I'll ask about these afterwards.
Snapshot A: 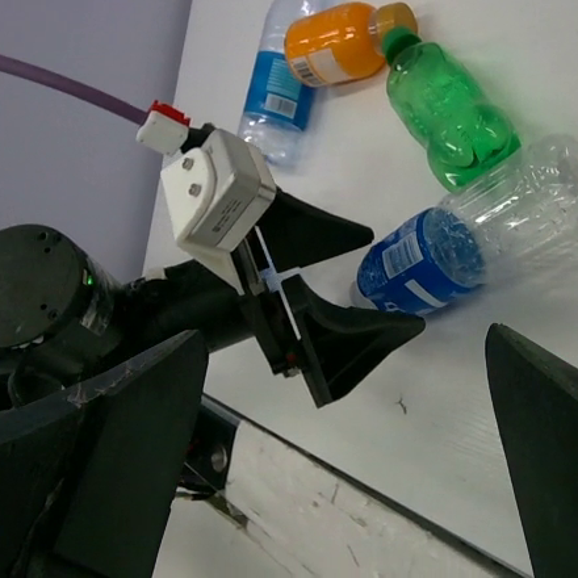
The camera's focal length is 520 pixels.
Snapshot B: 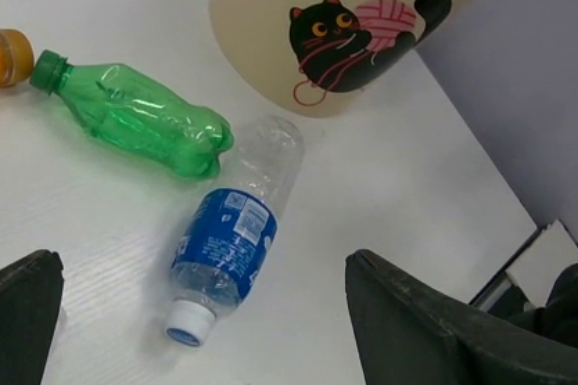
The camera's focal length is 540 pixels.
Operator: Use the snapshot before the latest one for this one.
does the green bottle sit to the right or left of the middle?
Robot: Right.
